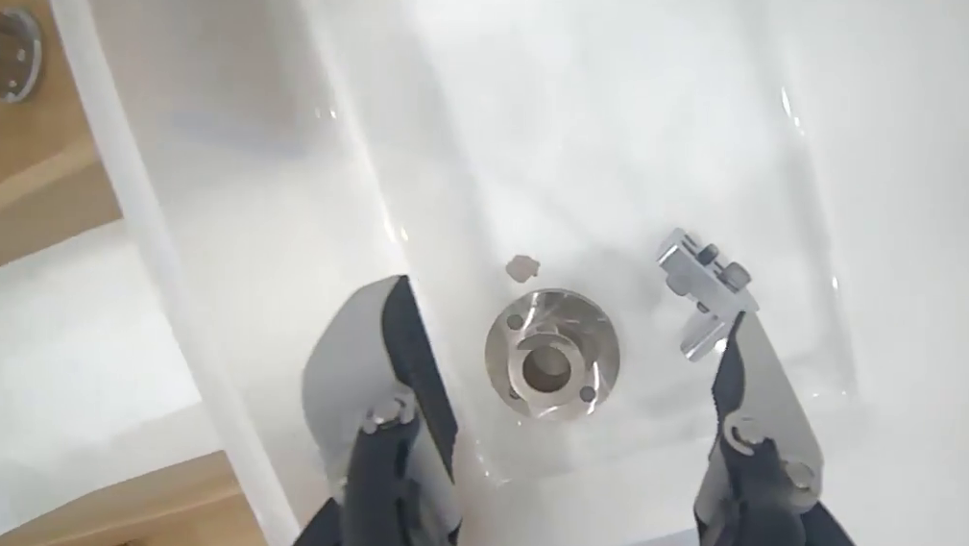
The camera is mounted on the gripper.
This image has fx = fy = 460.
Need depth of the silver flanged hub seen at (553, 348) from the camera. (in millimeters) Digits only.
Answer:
187
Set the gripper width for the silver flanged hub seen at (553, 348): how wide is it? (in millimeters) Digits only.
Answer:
56
